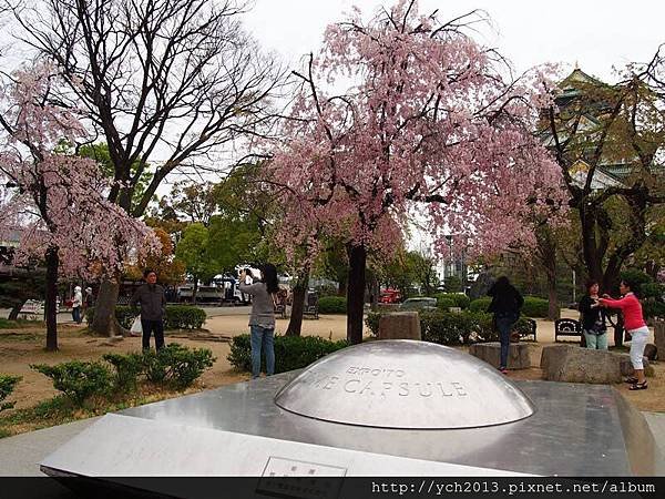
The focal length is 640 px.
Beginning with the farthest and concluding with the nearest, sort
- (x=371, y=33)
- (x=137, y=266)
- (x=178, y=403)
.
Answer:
(x=137, y=266)
(x=371, y=33)
(x=178, y=403)

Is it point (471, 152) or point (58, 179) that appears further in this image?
point (58, 179)

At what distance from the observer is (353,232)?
39.3ft

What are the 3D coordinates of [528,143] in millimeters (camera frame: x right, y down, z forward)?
(3711, -2008, 12141)

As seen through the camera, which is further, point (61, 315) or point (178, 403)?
point (61, 315)

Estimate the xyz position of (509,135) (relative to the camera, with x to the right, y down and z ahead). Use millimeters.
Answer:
(3220, -2069, 11656)

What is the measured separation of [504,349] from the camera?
11.5 m

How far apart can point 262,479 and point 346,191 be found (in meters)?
8.97

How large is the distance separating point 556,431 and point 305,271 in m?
11.1

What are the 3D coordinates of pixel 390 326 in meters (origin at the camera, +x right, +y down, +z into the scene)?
(1.30, 1.71, 14.24)

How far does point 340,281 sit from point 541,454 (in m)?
38.3

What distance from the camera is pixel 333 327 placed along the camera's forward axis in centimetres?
2555

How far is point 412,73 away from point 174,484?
9.48 meters

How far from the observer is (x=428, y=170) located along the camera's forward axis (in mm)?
11781

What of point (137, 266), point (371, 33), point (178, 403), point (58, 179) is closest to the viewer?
point (178, 403)

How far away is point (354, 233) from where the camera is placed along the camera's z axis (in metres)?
11.9

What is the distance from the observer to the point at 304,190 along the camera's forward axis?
12000 millimetres

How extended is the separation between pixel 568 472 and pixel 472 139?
30.1ft

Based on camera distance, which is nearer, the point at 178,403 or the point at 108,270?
the point at 178,403

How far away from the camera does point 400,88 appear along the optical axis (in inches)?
456

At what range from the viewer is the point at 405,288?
5159 cm

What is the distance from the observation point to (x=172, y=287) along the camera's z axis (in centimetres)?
4641

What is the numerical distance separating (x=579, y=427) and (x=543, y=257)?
27133mm
